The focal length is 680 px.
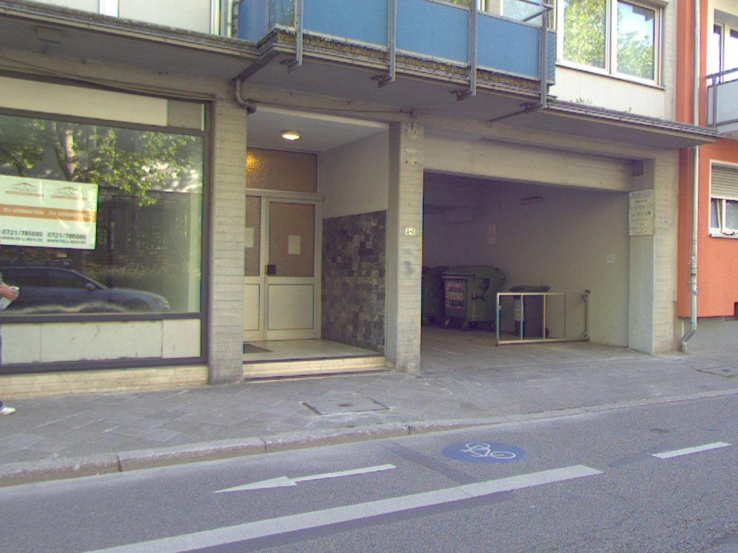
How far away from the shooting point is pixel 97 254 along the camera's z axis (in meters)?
17.7

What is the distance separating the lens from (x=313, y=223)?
11.5 metres

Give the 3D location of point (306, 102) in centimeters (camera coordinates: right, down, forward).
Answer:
(-81, -217, 884)

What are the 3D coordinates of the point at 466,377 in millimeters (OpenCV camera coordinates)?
(1286, 1273, 8947)

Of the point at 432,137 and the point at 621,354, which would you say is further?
the point at 621,354

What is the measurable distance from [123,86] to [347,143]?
3.81 metres

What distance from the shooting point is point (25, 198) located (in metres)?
7.43

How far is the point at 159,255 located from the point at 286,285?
2137mm

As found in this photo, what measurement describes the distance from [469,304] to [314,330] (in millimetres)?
4806

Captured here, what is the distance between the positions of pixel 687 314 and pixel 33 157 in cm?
1266

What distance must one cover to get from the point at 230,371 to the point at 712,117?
946 centimetres

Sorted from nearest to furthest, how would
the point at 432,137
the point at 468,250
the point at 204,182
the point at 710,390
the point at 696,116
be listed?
1. the point at 204,182
2. the point at 710,390
3. the point at 432,137
4. the point at 696,116
5. the point at 468,250

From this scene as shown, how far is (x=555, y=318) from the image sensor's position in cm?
1423

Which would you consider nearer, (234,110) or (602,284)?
(234,110)

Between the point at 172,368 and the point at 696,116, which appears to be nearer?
the point at 172,368

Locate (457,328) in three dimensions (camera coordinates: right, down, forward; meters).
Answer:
(1.89, 1.08, 14.55)

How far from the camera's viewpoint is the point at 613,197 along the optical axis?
12851 millimetres

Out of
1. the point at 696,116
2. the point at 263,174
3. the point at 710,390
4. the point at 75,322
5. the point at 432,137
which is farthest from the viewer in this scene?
the point at 696,116

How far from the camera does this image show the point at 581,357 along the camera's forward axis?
35.6ft

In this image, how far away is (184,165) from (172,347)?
7.66 ft

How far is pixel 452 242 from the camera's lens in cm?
1758

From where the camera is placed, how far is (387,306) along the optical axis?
9592mm

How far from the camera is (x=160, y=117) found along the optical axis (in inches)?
316
